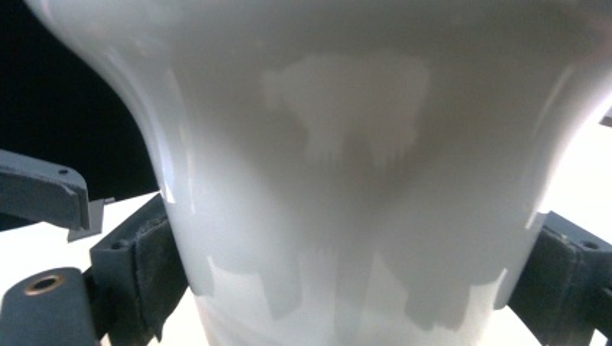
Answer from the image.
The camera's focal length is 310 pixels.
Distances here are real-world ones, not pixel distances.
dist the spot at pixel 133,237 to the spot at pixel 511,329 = 18.4 centimetres
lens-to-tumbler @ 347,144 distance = 4.4 centimetres
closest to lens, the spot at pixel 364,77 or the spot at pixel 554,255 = the spot at pixel 364,77
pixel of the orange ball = not in this picture
